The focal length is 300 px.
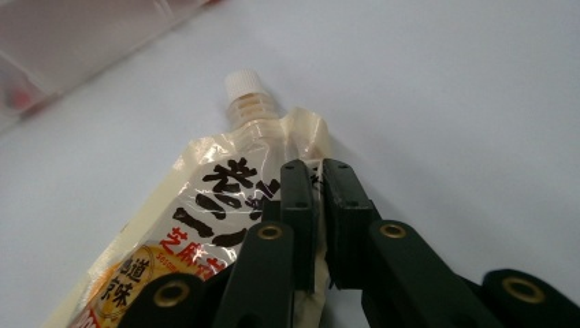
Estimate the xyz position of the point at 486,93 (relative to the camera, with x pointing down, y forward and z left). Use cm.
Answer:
(-3.2, 13.6, -9.1)

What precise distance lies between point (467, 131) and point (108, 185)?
16.2 cm

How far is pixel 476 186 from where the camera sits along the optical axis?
0.382 feet

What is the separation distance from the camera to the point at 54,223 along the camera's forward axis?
0.131 meters

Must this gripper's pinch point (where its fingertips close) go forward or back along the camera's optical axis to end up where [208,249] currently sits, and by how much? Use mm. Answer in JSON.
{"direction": "back", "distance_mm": 26}

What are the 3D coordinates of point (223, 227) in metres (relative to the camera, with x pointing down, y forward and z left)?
(0.019, 0.091, 0.020)

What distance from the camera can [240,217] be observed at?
0.303 feet

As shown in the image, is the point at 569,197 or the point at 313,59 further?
the point at 313,59

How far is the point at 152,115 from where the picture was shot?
15.3cm

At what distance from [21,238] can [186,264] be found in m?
0.099

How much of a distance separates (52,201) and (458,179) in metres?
0.178

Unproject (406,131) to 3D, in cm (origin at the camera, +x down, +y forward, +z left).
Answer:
(-1.4, 13.1, -5.2)

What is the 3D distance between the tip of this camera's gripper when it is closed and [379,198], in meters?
0.029

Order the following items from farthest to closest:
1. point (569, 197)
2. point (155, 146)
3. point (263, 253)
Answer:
point (155, 146) → point (569, 197) → point (263, 253)

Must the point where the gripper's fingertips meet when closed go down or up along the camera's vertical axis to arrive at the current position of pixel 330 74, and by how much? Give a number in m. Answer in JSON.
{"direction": "up", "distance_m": 0.052}

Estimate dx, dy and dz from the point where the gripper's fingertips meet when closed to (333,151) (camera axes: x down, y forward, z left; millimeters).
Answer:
(-12, 12, -9)

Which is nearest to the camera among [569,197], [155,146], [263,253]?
[263,253]

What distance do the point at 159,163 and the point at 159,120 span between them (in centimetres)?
2.5

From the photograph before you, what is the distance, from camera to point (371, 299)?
70 mm

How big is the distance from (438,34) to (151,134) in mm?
157

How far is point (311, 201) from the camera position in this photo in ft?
0.250

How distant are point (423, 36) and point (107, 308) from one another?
0.185m

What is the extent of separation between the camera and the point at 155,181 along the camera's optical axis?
0.443 ft

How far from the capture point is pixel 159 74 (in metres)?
0.167

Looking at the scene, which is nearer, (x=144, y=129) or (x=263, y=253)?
(x=263, y=253)

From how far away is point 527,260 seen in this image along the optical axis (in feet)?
0.335
